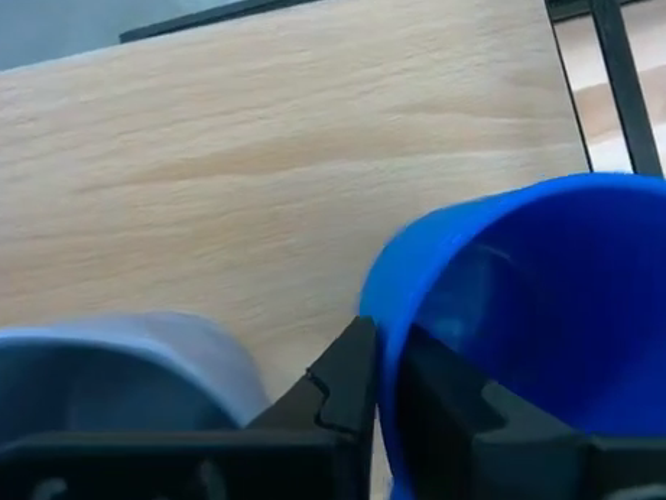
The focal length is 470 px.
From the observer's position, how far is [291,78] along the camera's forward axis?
184 millimetres

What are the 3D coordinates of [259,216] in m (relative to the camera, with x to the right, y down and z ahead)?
(-0.028, -0.013, 0.182)

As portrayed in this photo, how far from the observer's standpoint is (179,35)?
0.179m

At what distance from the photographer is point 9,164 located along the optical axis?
171mm

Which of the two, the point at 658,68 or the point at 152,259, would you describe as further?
the point at 658,68

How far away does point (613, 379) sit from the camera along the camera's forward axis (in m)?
0.131

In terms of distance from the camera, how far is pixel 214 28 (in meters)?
0.181

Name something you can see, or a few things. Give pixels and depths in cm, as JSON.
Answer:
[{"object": "shelf board", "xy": [234, 151], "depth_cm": 18.1}]

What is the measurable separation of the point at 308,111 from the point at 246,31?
3.9 centimetres

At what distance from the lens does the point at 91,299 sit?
17.4 cm

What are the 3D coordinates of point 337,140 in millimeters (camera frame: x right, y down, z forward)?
(2, -43, 186)

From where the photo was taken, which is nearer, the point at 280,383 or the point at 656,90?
the point at 280,383

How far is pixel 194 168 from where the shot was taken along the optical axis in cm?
17.9

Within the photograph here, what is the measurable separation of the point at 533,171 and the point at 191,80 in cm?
14.4

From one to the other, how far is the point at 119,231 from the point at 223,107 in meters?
0.061

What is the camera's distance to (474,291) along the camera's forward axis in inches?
6.00

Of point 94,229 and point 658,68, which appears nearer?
point 94,229

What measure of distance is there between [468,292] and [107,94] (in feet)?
0.489
